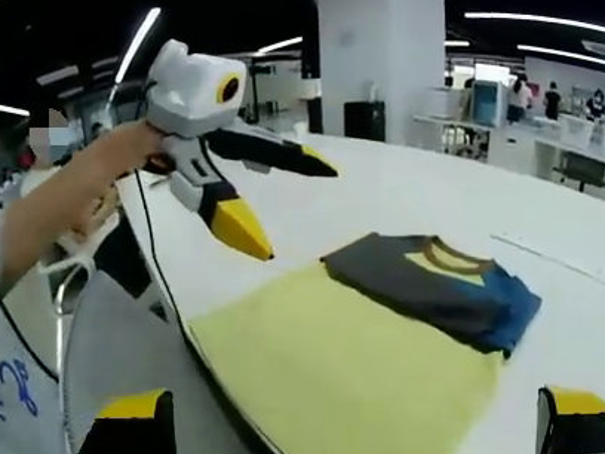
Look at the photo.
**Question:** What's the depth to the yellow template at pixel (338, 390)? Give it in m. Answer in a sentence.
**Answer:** The photo places the yellow template at pixel (338, 390) at a depth of 0.305 metres.

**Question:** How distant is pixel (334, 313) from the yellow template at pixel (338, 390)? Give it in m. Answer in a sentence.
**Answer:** A string stretched from the yellow template at pixel (338, 390) to pixel (334, 313) would measure 0.131 metres.

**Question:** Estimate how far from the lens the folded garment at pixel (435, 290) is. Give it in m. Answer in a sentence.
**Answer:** By my estimate, the folded garment at pixel (435, 290) is 0.432 metres from the camera.

